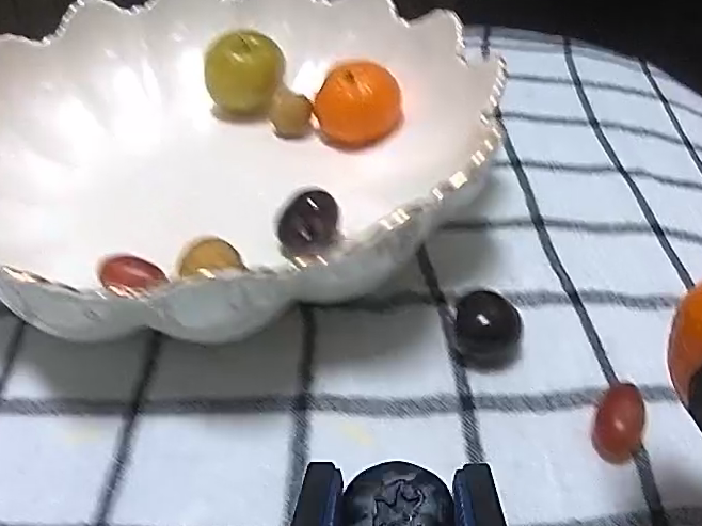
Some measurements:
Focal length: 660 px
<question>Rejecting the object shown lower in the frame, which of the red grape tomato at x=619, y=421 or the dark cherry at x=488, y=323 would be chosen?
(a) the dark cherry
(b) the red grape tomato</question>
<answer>(a) the dark cherry</answer>
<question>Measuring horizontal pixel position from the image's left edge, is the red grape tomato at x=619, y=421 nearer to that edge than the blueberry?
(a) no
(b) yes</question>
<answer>(a) no</answer>
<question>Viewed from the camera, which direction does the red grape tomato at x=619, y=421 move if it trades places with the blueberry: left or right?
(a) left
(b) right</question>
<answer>(a) left</answer>
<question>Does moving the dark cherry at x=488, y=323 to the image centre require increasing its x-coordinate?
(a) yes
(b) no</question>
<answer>(b) no</answer>
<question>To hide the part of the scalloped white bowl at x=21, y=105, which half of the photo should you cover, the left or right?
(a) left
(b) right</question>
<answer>(a) left</answer>
